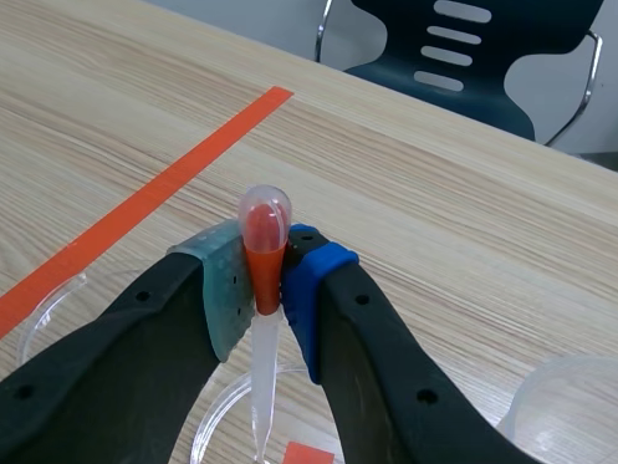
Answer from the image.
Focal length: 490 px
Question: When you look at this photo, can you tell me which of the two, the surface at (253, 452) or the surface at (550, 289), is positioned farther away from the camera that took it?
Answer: Of the surface at (253, 452) and the surface at (550, 289), the one sitting further away is the surface at (550, 289).

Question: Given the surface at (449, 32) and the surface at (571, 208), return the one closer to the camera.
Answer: Measured from the camera, the closer of the surface at (449, 32) and the surface at (571, 208) is the surface at (571, 208).

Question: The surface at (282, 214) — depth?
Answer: Seen from the camera, the surface at (282, 214) lies at a depth of 10.0 cm.

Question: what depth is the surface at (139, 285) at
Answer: Measured from the camera, the surface at (139, 285) is 8.8 cm away.

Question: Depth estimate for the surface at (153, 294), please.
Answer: The photo places the surface at (153, 294) at a depth of 8.5 cm.

